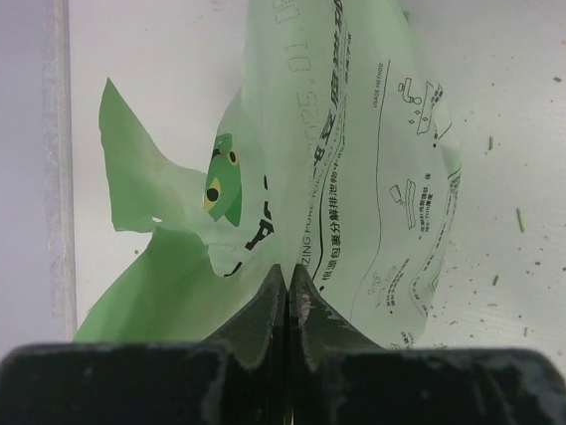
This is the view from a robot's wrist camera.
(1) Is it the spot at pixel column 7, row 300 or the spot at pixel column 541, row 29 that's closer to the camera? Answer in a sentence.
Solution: Comparing the spot at pixel column 7, row 300 with the spot at pixel column 541, row 29, the nearer to the camera is the spot at pixel column 541, row 29.
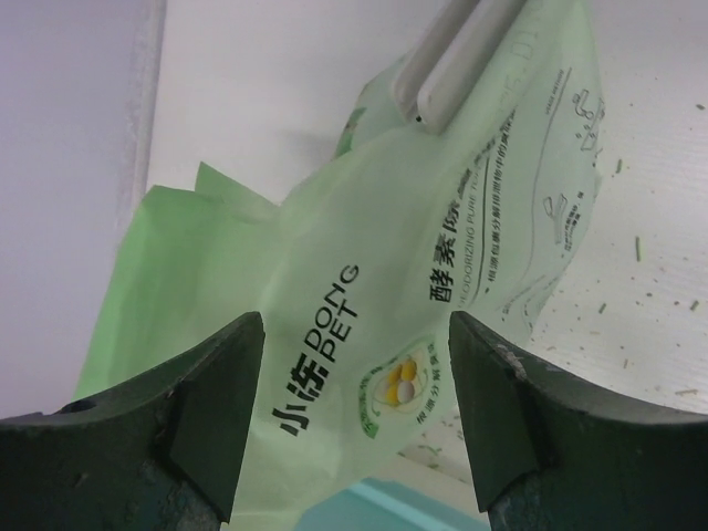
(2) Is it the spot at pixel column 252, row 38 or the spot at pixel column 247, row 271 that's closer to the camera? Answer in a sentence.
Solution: Comparing the spot at pixel column 252, row 38 with the spot at pixel column 247, row 271, the nearer to the camera is the spot at pixel column 247, row 271.
